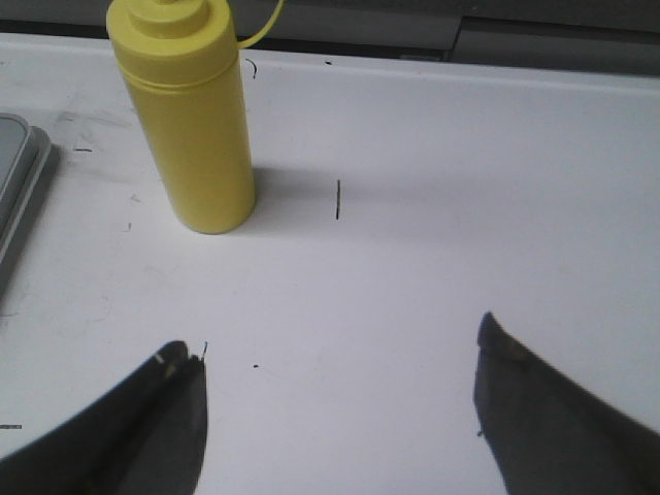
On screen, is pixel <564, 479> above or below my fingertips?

Below

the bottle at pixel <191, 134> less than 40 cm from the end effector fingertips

Yep

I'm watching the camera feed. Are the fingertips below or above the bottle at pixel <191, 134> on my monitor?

Below

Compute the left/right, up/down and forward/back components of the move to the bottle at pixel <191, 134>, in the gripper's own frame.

Left: 7.8 cm, then up: 2.5 cm, then forward: 17.8 cm

